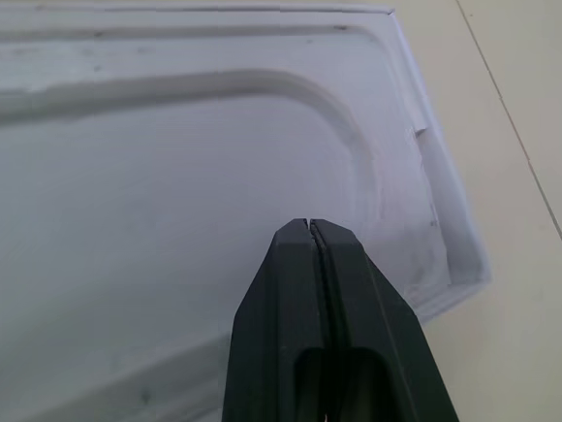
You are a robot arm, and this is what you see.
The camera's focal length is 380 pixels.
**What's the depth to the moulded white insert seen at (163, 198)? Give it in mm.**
92 millimetres

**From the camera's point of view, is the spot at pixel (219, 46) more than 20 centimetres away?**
No

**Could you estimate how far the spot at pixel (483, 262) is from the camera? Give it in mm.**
128 millimetres

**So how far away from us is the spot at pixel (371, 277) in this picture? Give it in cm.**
6.9 centimetres

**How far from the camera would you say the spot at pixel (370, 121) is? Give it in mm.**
125 millimetres

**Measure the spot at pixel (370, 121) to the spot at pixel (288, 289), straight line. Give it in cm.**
7.8 centimetres

